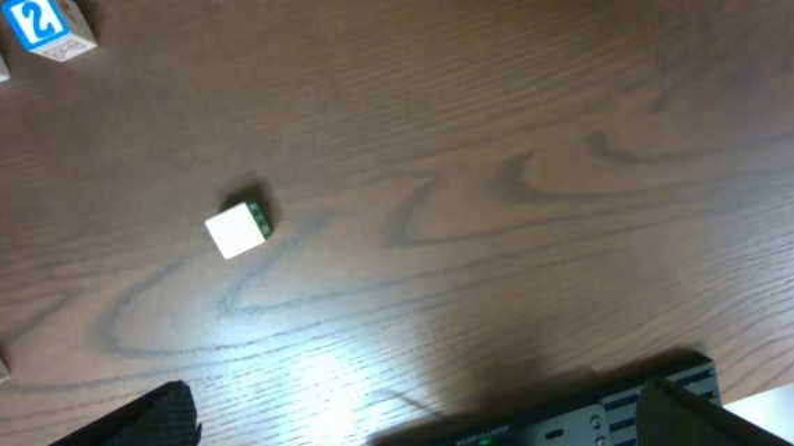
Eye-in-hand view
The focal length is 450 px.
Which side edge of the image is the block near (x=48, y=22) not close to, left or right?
right
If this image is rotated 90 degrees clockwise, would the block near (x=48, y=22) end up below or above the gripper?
above
